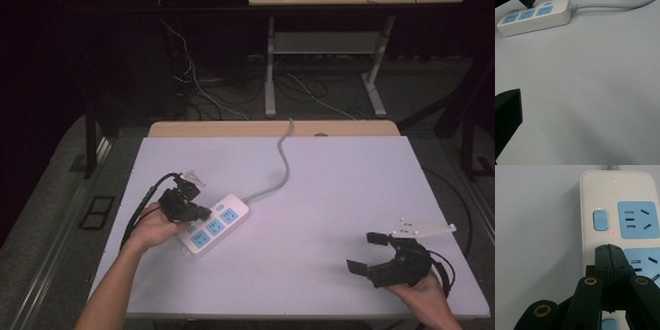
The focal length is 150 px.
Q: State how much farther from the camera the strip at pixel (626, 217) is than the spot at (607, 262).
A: About 41 millimetres.
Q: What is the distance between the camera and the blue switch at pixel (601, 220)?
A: About 124 millimetres.
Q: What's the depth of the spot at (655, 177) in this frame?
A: About 167 millimetres.
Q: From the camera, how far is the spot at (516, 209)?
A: About 157 millimetres.
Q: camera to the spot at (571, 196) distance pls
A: About 160 millimetres.
